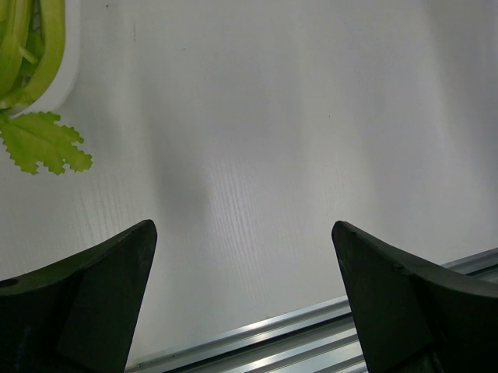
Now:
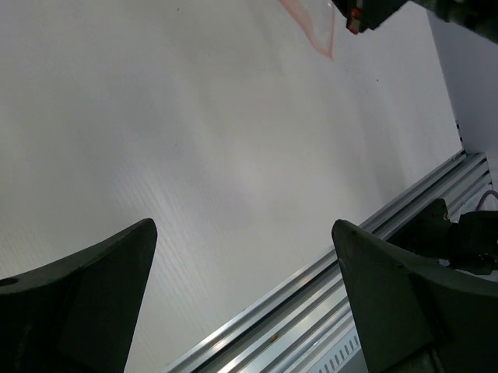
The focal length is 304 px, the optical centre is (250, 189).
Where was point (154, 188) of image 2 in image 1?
[300, 150]
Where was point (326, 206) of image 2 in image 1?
[454, 218]
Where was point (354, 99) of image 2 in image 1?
out of view
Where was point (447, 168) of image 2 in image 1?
out of view
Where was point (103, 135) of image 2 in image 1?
[272, 91]
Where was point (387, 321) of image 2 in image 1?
on the gripper
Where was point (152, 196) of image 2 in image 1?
[297, 157]
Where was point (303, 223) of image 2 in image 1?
[427, 228]
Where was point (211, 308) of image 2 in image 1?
[319, 279]
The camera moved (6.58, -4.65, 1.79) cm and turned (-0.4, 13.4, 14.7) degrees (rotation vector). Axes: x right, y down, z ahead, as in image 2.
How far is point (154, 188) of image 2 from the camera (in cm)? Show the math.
Match in image 1: (300, 150)
Lens distortion: small
With the camera's turn undone = (300, 150) rotated by (0.4, -13.4, -14.7) degrees = (217, 146)
Disparity in x = 217 - 154 = 63 px
Pixels from centre = 217 - 250 = -33 px
Depth = (focal length × move right - pixels from centre × move ahead) / disparity = (304 × 6.58 - (-33) × 1.79) / 63 = (2000.32 - (-59.07)) / 63 = 2059.39 / 63 = 32.7 cm
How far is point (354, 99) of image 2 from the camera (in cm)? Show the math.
Match in image 1: out of view, so can't triangulate
Estimated depth ≈ 47.6 cm
